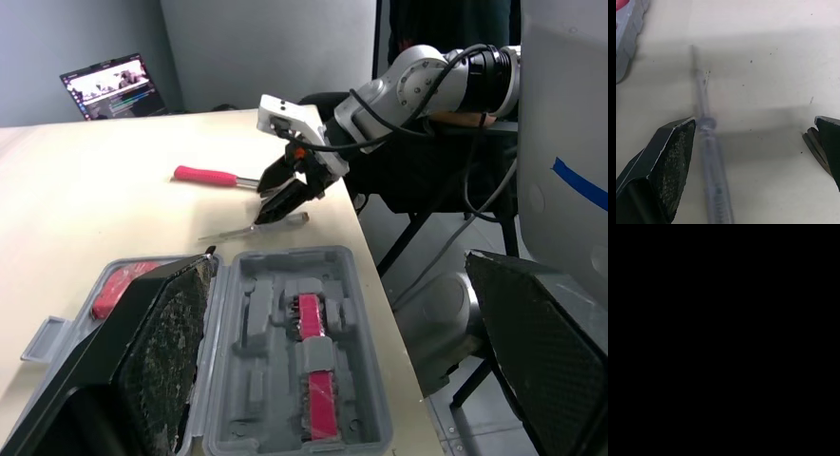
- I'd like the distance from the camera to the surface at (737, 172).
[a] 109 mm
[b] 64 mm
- [a]
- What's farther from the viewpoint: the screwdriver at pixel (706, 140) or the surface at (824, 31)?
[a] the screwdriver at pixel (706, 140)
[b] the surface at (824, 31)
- [b]
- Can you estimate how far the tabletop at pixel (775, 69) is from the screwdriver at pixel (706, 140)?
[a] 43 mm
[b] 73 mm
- [b]
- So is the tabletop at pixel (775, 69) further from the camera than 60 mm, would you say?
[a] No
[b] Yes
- [b]
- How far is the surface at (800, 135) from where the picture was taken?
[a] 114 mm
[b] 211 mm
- [a]
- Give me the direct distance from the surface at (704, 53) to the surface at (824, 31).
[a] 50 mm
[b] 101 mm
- [b]
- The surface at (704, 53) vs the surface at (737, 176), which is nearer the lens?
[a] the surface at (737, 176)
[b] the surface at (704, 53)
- [a]
